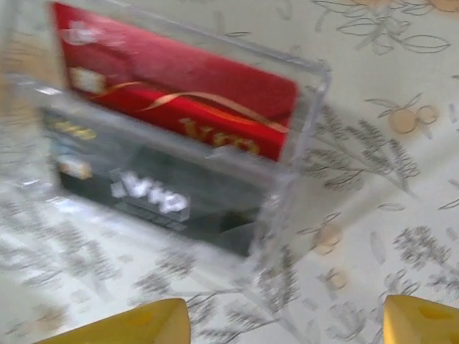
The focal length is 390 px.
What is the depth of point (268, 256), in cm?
17.5
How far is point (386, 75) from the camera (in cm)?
17.7
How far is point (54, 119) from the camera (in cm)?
14.0
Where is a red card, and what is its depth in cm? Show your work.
Position in the image: (196, 94)
Opposite edges: (61, 46), (288, 125)
Apparent span = sqrt((288 - 61)^2 + (125 - 46)^2) = 240 px
Actual span: about 8.2 cm
Distance = focal length * actual span / apparent span = 390 * 8.2 / 240 = 13.3 cm
